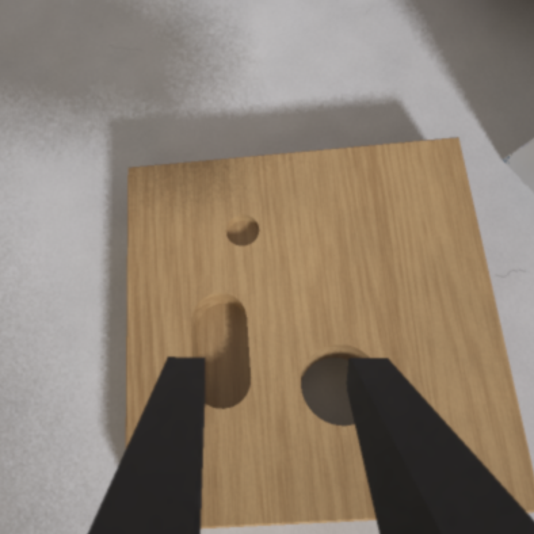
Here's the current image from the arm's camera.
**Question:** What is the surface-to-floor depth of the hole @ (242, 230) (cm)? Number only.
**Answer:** 0.4

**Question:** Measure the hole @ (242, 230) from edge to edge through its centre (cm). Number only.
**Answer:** 1.0

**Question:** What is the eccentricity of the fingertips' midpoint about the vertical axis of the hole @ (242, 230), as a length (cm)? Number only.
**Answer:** 4.8

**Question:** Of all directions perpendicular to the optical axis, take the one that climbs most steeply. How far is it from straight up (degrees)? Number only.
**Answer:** 72

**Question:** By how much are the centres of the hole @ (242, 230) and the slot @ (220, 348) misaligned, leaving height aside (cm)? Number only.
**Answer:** 3.4

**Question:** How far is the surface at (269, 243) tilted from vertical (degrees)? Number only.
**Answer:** 90

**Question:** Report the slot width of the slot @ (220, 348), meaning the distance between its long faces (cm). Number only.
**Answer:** 1.5

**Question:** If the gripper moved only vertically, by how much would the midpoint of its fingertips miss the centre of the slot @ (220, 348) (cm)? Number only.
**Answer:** 2.1

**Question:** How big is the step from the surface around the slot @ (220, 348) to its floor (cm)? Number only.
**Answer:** 1.1

